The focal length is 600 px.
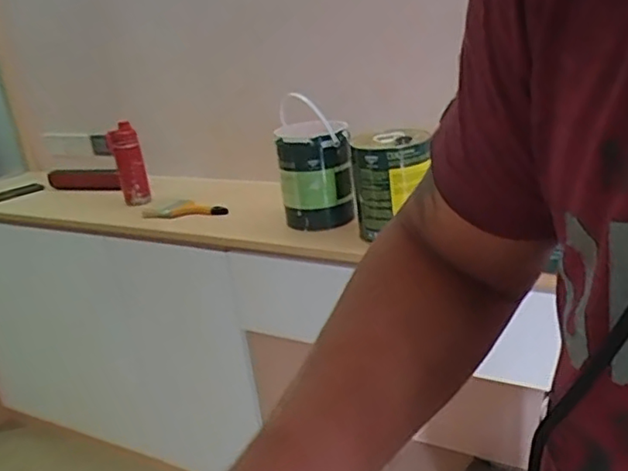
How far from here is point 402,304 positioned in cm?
34.1

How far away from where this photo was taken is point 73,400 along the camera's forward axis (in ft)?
6.507

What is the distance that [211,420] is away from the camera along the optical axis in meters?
2.214

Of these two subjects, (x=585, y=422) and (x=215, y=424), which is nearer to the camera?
(x=585, y=422)

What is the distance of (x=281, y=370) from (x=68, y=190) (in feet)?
2.806

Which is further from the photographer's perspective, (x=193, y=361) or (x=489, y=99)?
(x=193, y=361)

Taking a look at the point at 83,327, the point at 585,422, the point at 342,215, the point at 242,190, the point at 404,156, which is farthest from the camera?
the point at 83,327

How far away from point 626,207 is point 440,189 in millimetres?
139

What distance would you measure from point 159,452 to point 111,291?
28.58 inches

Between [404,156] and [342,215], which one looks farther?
[342,215]

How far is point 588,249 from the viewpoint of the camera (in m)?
0.216

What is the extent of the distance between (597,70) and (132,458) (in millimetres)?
1949

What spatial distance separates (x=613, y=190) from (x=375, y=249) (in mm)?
193

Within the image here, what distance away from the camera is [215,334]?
204.6 cm

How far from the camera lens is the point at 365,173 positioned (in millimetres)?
1140

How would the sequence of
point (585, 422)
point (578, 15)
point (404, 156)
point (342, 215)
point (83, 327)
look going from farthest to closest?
point (83, 327)
point (342, 215)
point (404, 156)
point (585, 422)
point (578, 15)

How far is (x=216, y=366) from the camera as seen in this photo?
2.117m

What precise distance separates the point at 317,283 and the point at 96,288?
723 mm

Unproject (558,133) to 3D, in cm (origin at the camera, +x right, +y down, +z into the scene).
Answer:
(9.5, -3.9, 22.7)

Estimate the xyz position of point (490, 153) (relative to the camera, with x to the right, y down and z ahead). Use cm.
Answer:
(8.2, -3.8, 27.6)

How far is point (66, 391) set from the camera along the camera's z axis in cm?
196.2

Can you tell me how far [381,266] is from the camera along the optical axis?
0.363 metres

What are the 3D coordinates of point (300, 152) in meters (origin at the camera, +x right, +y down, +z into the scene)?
(-0.028, -0.171, 1.239)
